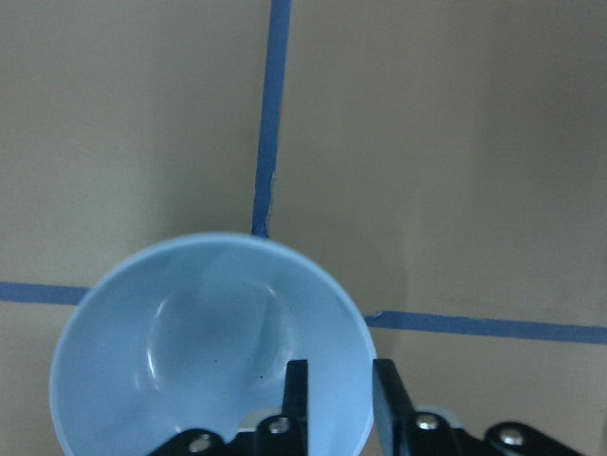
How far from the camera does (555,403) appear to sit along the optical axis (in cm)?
25.4

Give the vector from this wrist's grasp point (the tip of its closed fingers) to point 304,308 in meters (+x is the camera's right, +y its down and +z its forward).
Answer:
(-0.013, -0.017, 0.064)

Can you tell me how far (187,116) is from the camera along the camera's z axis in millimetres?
228

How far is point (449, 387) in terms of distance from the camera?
251 mm

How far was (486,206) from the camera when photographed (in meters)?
0.24

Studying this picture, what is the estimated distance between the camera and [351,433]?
0.637ft

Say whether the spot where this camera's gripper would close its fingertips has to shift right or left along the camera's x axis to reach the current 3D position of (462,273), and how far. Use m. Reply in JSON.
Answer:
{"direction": "right", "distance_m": 0.074}

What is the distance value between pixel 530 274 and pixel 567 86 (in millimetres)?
102

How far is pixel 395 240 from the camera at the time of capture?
240mm

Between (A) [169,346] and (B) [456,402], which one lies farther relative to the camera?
(B) [456,402]

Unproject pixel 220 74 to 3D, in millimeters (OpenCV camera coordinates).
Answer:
(-44, -80, 226)

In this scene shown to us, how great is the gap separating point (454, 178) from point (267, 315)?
0.407 feet

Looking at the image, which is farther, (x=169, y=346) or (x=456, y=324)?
(x=456, y=324)

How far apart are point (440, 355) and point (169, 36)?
0.735ft

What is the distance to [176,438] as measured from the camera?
0.11 m

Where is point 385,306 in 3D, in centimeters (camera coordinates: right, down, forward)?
(4.4, 4.2, 24.4)

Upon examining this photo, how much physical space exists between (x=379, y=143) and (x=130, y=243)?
14.3 cm

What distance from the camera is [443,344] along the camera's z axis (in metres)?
0.25

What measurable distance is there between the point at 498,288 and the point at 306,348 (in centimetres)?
11.2

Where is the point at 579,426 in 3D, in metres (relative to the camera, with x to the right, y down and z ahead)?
(0.161, 0.115, 0.257)

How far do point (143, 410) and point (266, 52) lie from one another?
183 mm

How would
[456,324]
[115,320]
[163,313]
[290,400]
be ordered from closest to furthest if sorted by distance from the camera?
[290,400]
[115,320]
[163,313]
[456,324]

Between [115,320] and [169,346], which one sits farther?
[169,346]

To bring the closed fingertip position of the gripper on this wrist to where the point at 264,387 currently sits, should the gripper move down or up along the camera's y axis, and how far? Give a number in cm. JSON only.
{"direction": "down", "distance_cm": 2.6}

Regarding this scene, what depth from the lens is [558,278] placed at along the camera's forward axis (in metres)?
0.25

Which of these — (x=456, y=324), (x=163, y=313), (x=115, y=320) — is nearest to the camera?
(x=115, y=320)

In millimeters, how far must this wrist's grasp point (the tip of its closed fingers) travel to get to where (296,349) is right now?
75
